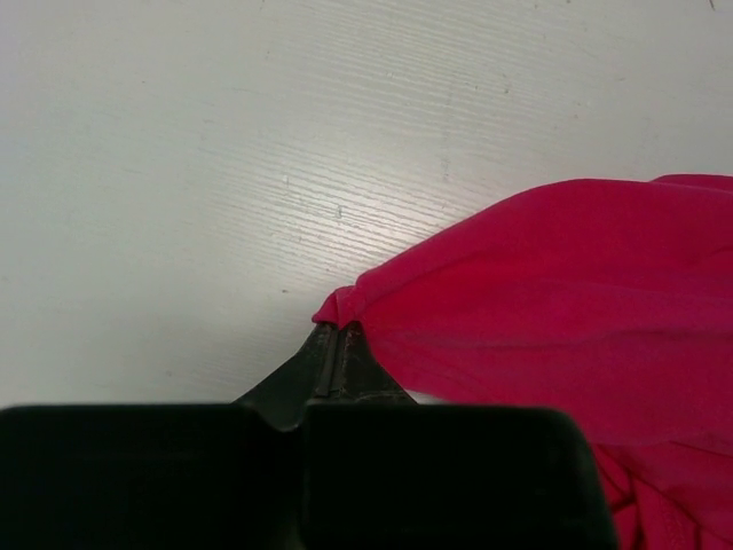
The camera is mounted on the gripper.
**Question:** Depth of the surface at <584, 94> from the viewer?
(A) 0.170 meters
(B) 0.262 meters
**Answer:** B

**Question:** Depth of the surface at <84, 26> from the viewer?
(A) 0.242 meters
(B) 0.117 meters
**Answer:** A

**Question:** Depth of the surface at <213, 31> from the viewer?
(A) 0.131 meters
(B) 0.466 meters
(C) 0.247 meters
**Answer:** C

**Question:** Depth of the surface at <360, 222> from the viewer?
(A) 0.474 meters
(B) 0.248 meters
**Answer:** B

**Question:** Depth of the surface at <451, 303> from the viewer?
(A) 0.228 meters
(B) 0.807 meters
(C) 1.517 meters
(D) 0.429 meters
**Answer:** A

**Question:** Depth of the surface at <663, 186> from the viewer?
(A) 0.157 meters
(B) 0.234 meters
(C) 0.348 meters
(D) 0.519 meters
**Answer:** B

